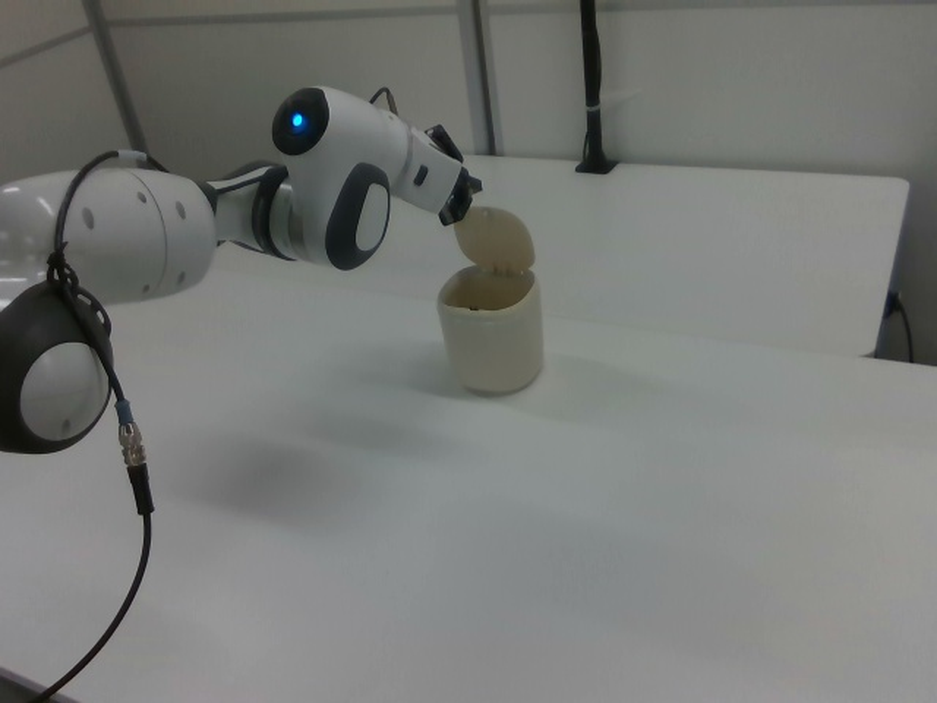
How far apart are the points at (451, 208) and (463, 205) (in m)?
0.02
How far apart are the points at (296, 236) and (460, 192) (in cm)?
28.9
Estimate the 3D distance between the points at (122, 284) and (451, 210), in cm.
49.5
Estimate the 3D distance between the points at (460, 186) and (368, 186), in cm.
23.7
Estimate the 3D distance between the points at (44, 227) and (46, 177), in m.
0.05
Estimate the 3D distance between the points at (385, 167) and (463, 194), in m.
0.20
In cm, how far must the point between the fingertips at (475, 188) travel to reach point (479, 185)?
1.4
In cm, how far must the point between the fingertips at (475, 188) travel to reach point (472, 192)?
2.9
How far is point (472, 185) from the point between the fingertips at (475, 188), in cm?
3.3
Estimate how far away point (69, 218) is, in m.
0.64
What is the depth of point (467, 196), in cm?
112.9
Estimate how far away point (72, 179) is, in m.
0.67
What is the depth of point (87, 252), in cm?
65.1
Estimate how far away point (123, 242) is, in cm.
67.2
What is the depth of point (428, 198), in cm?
97.3
